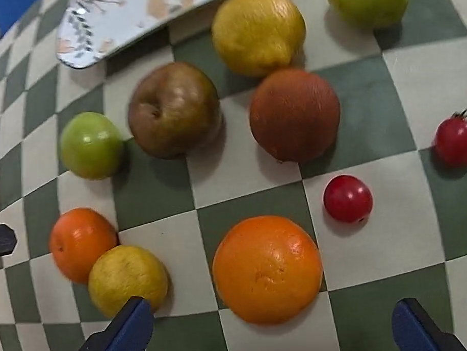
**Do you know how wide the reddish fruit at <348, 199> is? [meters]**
That'd be about 0.033 m.

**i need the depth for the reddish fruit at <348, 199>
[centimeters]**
That's 19.1 cm.

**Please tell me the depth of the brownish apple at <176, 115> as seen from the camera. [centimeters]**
The camera is 19.2 cm from the brownish apple at <176, 115>.

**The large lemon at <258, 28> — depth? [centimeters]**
18.0 cm or so.

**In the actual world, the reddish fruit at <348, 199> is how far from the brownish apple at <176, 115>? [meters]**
Approximately 0.123 m.

